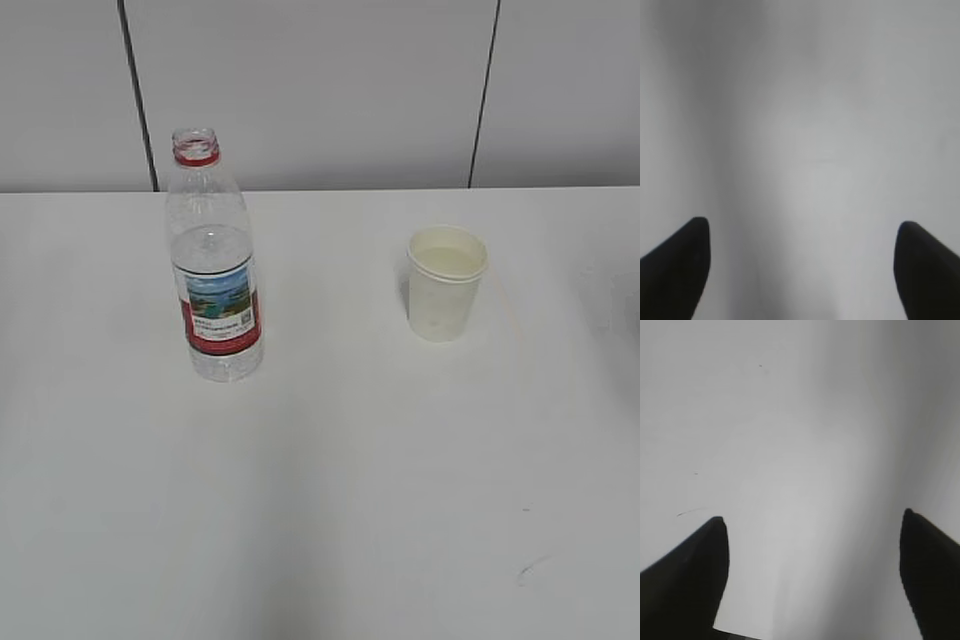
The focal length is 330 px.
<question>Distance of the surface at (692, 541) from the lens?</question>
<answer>10.0cm</answer>
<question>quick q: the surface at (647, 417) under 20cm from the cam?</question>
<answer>no</answer>
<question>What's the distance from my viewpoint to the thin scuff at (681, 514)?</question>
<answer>33.4cm</answer>
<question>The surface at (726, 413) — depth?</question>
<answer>30.2cm</answer>
